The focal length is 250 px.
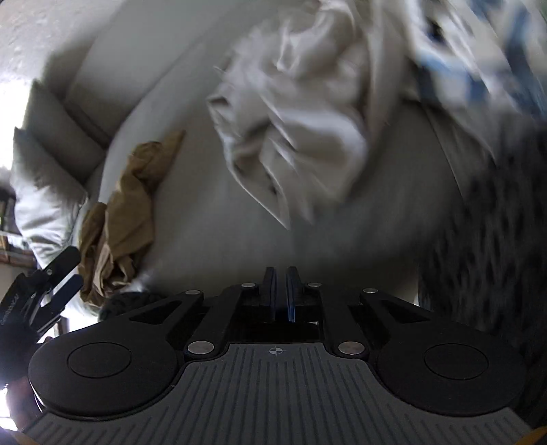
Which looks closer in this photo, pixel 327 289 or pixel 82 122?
pixel 327 289

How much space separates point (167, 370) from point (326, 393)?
0.035 metres

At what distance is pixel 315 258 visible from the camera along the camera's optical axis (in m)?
0.212

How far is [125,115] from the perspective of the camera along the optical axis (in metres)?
0.683

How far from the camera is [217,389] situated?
0.043 meters

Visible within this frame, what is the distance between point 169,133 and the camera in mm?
433

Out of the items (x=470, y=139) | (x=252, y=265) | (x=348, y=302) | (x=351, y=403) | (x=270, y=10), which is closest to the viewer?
(x=351, y=403)

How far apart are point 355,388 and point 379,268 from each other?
155 mm

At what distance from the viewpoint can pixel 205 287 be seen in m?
0.272

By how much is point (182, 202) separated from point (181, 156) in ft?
0.295

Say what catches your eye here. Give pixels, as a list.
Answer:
- off-white garment (301, 116)

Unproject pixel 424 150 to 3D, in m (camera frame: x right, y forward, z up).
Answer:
(0.121, 0.185, 0.059)

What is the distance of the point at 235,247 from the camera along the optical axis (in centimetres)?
25.8

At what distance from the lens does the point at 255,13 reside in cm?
39.4

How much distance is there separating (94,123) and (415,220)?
3.297 feet

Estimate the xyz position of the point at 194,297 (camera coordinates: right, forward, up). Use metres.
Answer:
(-0.031, 0.084, -0.027)

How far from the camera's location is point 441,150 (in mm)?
178

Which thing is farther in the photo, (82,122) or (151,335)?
(82,122)
